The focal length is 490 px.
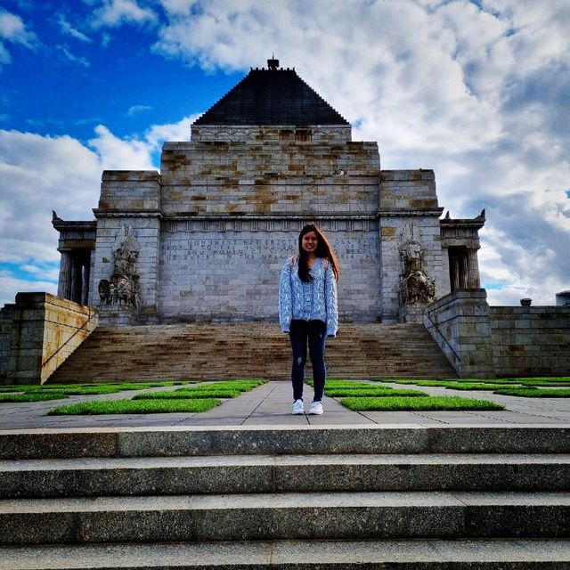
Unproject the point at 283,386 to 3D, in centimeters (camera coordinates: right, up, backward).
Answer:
(-3, -262, -1264)

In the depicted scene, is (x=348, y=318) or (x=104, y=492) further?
(x=348, y=318)

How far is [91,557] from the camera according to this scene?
10.3 ft

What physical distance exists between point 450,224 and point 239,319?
17.8m

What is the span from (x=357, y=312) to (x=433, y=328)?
7634 millimetres

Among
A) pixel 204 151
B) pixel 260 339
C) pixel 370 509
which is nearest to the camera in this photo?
pixel 370 509

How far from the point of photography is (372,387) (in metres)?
9.89

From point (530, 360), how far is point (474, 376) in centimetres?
266

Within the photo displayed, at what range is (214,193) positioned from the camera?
29.5m

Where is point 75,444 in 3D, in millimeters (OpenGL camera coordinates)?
(-1801, -1373, -4188)

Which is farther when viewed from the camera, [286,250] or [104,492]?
[286,250]

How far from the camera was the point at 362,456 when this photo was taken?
13.4ft

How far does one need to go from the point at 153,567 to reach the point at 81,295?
38105mm

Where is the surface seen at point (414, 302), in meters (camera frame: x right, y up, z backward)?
(6.76, -0.91, -25.44)

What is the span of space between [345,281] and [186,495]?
82.2 ft

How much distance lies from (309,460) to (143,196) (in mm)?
27153

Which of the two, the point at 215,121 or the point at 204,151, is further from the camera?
the point at 215,121

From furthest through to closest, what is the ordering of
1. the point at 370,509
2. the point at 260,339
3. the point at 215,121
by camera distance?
the point at 215,121 → the point at 260,339 → the point at 370,509

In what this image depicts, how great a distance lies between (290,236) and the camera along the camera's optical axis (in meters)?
28.7

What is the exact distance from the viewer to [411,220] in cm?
2858

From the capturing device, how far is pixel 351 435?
13.8 feet

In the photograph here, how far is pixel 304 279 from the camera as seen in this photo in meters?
6.06

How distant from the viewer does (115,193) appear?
2883 cm
